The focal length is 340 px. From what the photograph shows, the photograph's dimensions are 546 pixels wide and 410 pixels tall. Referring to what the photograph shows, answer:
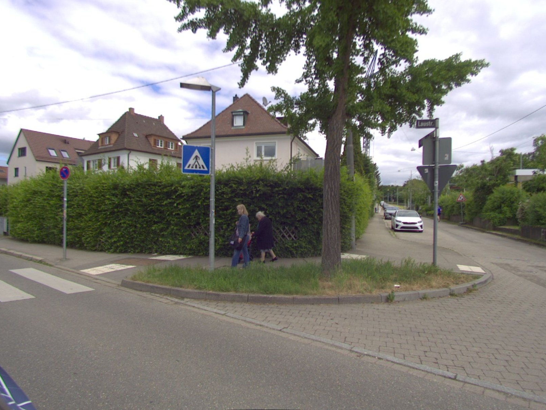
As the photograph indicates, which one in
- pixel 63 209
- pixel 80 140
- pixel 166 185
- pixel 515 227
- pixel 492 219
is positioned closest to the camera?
pixel 166 185

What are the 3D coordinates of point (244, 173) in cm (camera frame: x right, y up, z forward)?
(-92, 97, 1081)

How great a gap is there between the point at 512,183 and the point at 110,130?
41.2m

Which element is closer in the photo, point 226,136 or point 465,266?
point 465,266

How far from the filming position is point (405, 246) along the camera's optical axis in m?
13.3

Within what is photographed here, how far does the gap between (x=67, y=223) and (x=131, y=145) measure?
25.9 meters

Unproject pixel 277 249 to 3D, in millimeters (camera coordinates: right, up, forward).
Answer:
(137, -1266, 10031)

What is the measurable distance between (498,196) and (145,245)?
2448 centimetres

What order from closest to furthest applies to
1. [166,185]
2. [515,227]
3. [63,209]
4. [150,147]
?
[166,185], [63,209], [515,227], [150,147]

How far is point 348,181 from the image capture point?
38.3ft

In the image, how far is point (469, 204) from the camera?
1191 inches

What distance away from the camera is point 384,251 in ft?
38.9

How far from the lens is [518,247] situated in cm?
1511

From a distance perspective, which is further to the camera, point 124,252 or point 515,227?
point 515,227

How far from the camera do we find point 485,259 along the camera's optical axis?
11017mm

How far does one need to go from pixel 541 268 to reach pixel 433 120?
5591 millimetres

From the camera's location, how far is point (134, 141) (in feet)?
124

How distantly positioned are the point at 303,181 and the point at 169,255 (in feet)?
15.7

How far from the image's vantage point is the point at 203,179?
34.6 feet

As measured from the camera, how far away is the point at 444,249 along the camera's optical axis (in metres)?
13.0

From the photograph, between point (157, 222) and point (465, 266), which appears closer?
point (465, 266)

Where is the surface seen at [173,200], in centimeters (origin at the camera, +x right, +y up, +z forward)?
(-311, 15, 1063)

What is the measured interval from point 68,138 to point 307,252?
58.0 meters
